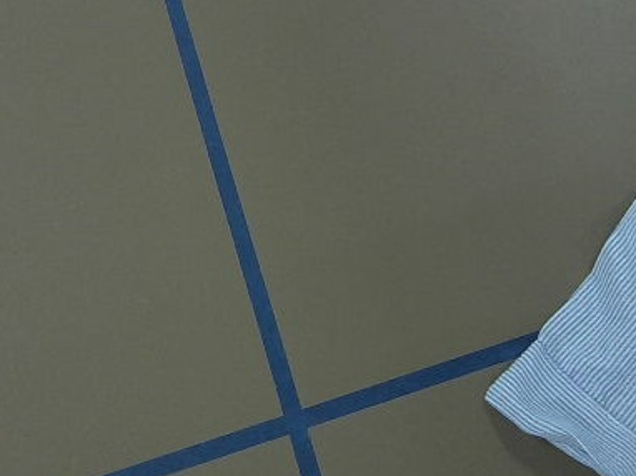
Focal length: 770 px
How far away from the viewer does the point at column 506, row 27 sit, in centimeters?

46.6cm

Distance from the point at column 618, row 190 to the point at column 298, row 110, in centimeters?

19.1cm

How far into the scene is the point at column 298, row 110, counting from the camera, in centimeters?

45.4cm

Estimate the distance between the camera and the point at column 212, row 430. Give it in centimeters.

40.8cm

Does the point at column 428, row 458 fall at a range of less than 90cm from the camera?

yes

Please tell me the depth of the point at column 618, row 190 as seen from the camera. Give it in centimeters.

43.7cm

